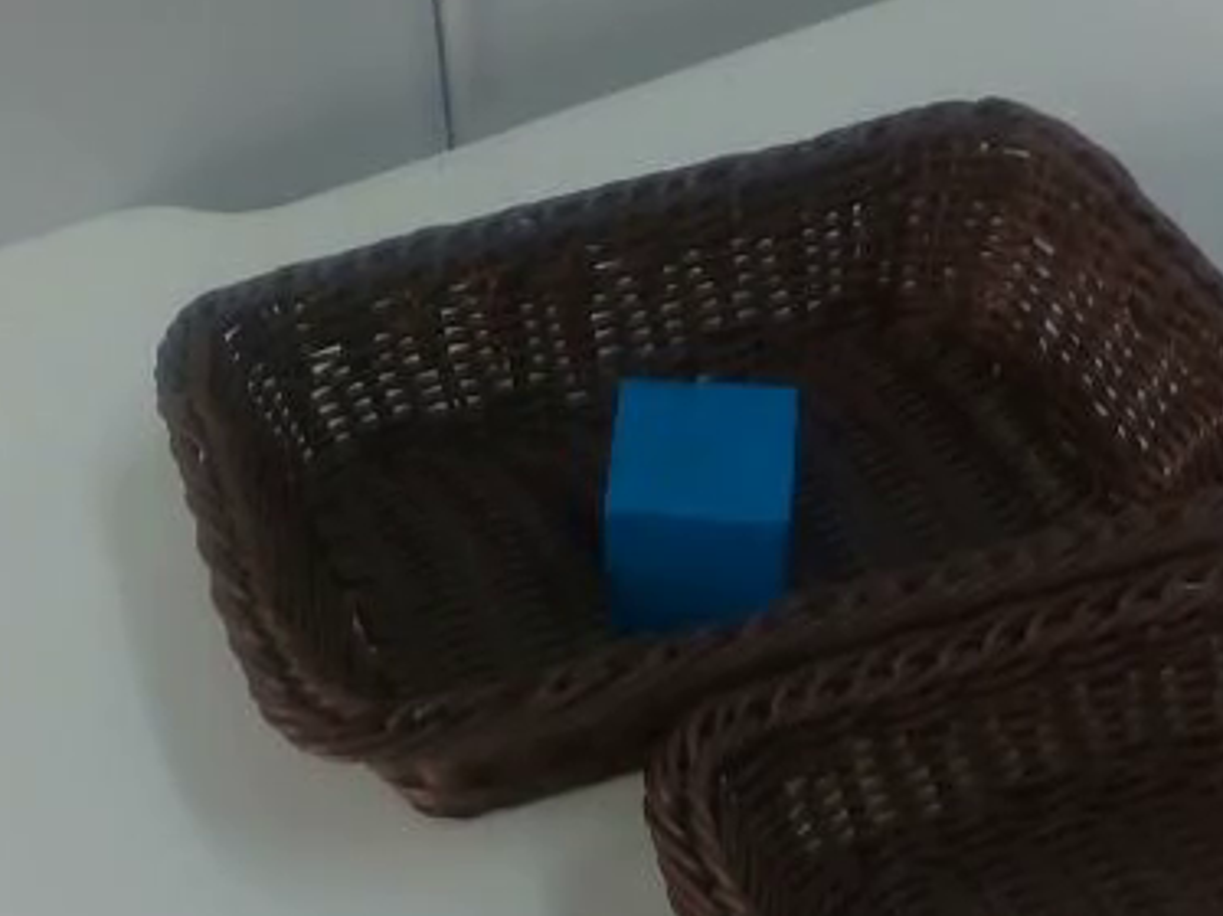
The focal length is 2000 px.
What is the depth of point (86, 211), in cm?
74.3
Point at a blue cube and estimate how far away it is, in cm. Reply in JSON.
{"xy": [704, 453], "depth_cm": 53.8}
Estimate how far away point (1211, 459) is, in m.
0.556
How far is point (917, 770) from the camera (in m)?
0.506
